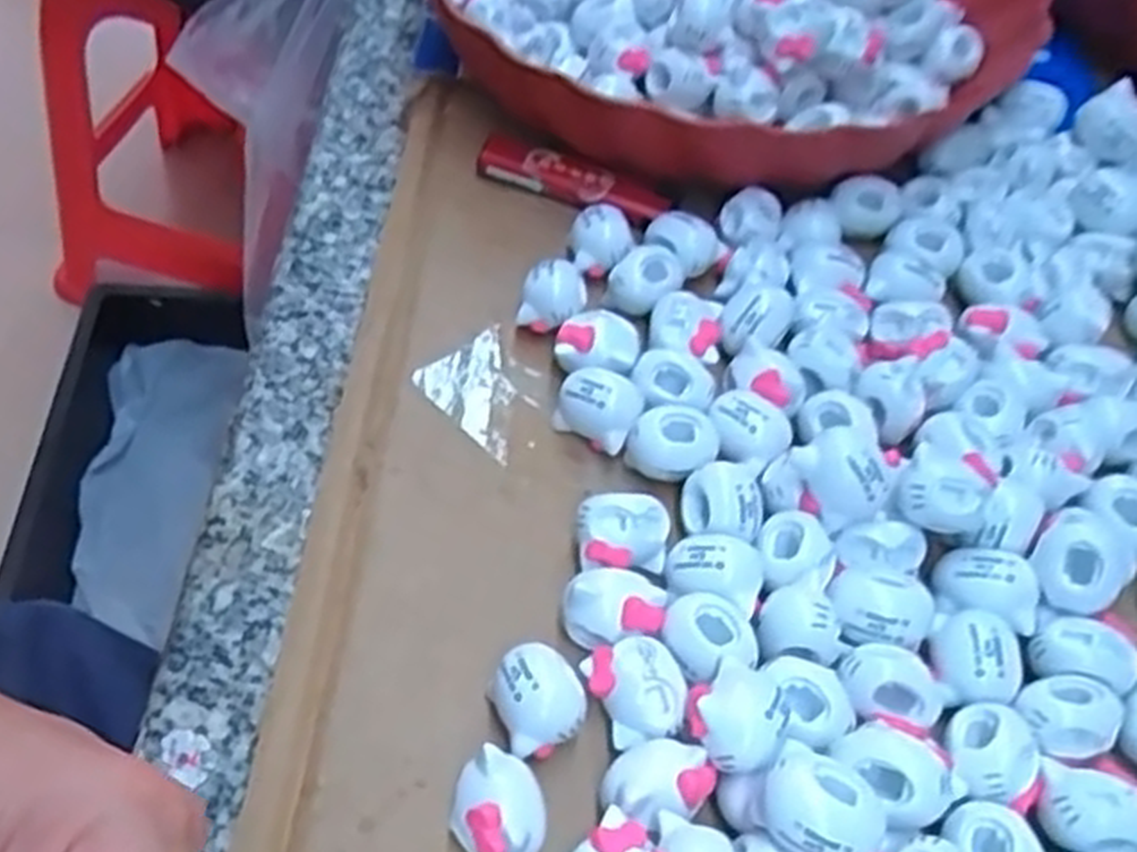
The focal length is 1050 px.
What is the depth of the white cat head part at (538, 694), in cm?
26.1
